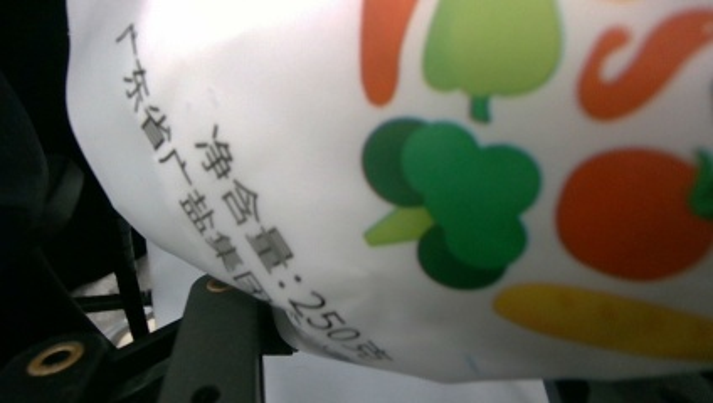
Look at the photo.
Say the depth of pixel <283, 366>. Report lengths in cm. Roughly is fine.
15 centimetres

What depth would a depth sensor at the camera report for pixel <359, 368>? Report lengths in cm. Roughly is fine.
14 centimetres

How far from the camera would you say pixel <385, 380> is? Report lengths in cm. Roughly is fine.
13 centimetres

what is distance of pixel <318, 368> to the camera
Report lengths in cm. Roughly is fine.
14 centimetres

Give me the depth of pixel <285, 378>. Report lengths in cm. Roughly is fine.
15 centimetres

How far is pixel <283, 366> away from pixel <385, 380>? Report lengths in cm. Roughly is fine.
5 centimetres

